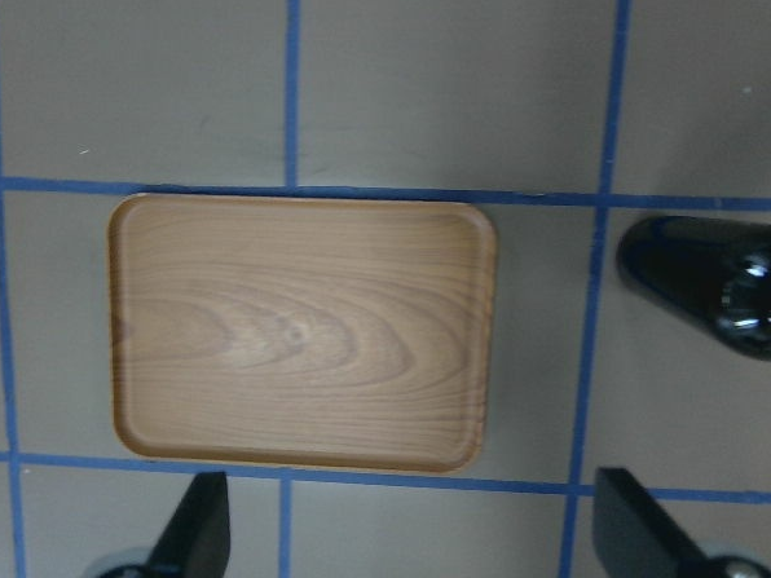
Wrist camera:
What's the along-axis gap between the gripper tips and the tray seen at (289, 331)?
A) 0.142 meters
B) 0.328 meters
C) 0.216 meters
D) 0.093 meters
B)
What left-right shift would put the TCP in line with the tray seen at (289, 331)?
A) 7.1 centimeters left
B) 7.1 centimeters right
A)
